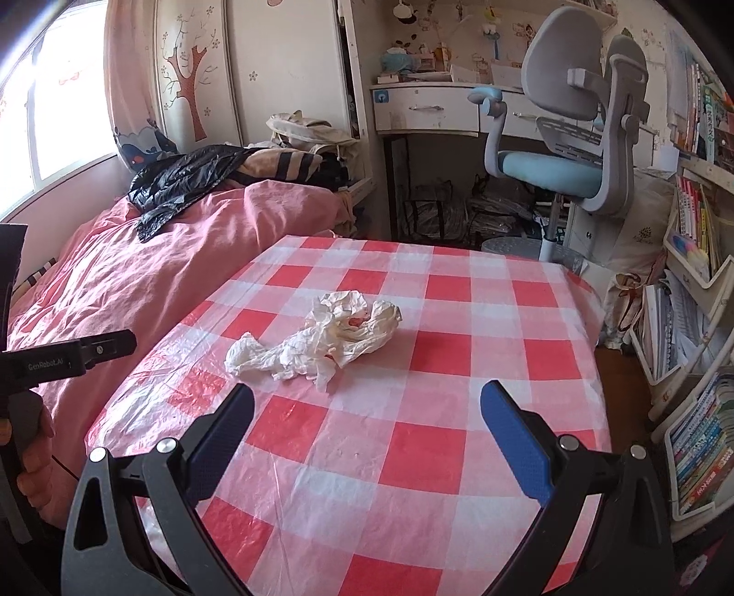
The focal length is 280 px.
At what distance from the camera does the spot at column 183, row 472 appear?
Answer: 57 millimetres.
Compared with the spot at column 147, row 243, is the spot at column 292, row 471 closer to the camera? Reply YES or NO.
Answer: YES.
Depth reading at the spot at column 333, row 84?
Answer: 860 millimetres.
Range to the spot at column 518, row 89?
Answer: 684 millimetres.
Looking at this photo, what's the depth of the spot at column 169, row 258?
Answer: 395 millimetres.
Tell me the distance from the camera to the spot at column 542, row 191.
Answer: 1234 millimetres.
